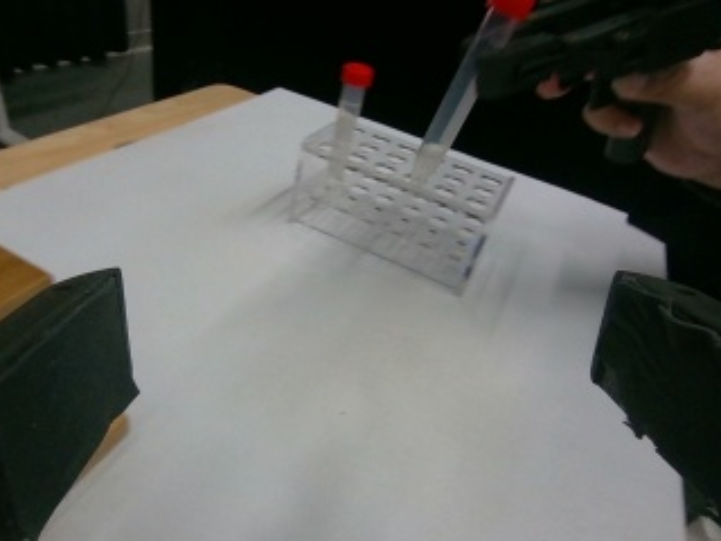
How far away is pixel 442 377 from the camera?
0.31 metres

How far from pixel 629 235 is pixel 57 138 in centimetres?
60.1

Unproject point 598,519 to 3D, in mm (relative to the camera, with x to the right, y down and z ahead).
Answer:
(119, 126, 257)

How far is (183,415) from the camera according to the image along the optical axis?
245 mm

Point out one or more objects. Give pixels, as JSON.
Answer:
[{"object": "clear rack", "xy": [402, 208]}]

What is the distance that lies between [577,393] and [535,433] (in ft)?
0.18

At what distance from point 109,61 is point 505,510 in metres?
2.66

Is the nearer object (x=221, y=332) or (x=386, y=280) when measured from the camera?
(x=221, y=332)

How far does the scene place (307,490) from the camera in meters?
0.23

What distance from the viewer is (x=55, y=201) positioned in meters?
0.36

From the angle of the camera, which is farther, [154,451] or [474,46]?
[474,46]

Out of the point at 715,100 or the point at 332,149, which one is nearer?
the point at 715,100

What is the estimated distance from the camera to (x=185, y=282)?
1.059 ft

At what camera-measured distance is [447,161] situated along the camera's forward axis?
0.41 meters

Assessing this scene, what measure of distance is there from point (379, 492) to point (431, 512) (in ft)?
0.09

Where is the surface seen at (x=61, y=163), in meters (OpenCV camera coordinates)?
(-0.285, -0.103, 0.440)

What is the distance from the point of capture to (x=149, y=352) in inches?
10.66

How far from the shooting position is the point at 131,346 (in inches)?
10.67
